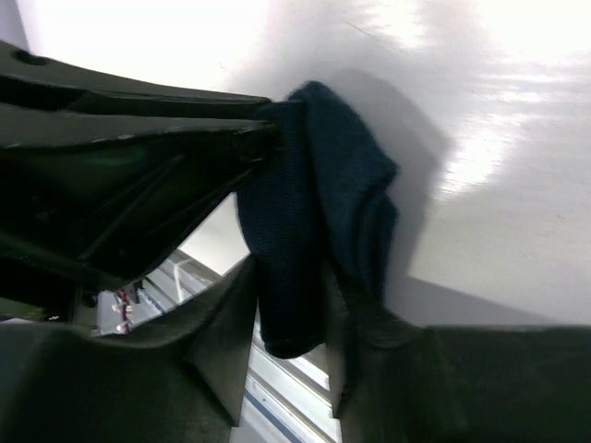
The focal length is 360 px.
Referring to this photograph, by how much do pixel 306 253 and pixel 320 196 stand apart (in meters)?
0.022

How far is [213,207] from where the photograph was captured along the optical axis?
135 mm

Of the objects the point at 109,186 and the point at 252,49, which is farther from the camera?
the point at 252,49

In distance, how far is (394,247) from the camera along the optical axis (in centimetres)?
12.6

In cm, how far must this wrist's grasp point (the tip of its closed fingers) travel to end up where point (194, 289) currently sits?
15.2

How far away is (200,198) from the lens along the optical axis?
134 millimetres

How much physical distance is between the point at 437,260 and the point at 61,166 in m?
0.117

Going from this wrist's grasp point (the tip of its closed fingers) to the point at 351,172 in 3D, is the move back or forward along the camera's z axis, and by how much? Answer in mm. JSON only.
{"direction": "back", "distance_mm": 34}

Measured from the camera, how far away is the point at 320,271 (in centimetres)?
13.2

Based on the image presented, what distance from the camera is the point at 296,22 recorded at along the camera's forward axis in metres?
0.132

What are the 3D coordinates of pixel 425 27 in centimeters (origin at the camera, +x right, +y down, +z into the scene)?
(3.3, -5.2, 9.8)

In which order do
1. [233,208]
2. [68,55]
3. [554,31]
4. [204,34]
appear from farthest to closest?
[68,55], [233,208], [204,34], [554,31]

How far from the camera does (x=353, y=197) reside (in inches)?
4.49

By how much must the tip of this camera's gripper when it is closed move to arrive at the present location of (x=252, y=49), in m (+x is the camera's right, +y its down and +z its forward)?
(-0.016, -0.091, 0.005)

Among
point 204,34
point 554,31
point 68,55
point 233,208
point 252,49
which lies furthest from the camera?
point 68,55

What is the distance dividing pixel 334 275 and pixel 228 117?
6.6 cm

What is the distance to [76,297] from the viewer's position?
0.402 ft

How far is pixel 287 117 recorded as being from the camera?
126mm

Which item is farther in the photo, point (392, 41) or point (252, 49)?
point (252, 49)

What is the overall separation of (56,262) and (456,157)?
0.125 m

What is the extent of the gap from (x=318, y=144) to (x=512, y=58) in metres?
0.060

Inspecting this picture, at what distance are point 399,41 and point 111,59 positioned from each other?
0.262 m

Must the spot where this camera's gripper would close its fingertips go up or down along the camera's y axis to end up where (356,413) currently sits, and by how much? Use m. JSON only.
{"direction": "down", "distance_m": 0.019}

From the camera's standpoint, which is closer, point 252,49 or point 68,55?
point 252,49

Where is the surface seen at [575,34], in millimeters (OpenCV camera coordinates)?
(57, -39, 75)

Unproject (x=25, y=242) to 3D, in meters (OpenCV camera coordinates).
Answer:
(-0.080, 0.007, 0.104)

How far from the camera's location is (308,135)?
0.416 feet
